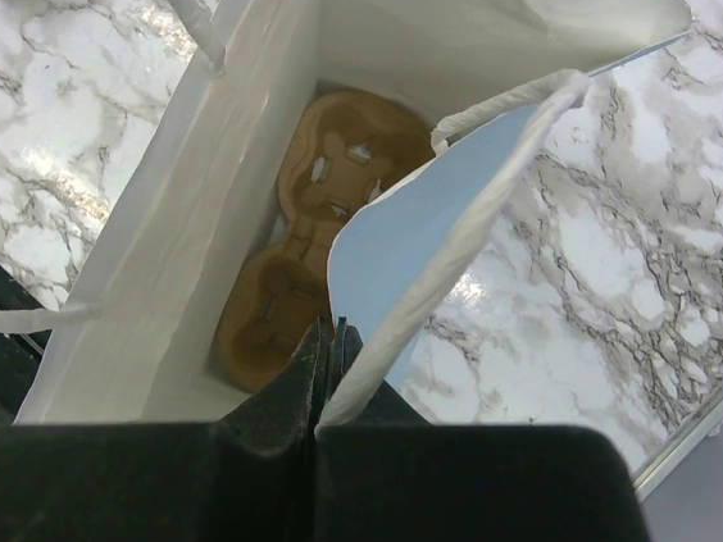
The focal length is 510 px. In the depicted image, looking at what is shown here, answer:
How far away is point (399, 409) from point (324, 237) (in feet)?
0.90

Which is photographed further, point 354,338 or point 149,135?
point 149,135

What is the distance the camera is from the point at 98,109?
1.302ft

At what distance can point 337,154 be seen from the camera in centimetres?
36.8

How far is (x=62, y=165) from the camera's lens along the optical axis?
39.8 cm

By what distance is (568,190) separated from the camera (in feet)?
1.29

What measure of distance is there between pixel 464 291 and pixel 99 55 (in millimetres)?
346

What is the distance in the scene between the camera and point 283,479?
48mm

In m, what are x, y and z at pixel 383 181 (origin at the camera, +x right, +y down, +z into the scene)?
(0.016, -0.066, 0.370)

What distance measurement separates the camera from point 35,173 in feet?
1.31

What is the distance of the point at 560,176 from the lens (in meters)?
0.39

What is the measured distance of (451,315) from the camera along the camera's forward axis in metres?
0.40

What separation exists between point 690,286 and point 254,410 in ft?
1.36

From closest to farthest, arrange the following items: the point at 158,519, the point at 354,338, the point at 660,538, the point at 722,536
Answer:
the point at 158,519
the point at 354,338
the point at 722,536
the point at 660,538

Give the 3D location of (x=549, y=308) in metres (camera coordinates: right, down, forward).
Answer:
(0.147, 0.029, 0.395)

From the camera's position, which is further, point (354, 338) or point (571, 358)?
point (571, 358)

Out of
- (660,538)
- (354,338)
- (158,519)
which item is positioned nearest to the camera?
(158,519)

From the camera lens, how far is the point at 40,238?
15.69 inches

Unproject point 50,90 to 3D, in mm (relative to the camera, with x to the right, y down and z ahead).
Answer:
(-249, -145, 397)

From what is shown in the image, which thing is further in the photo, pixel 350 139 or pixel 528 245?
pixel 528 245

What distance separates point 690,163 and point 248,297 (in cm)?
35.5

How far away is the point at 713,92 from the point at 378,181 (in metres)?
0.27

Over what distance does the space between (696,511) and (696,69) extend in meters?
0.34
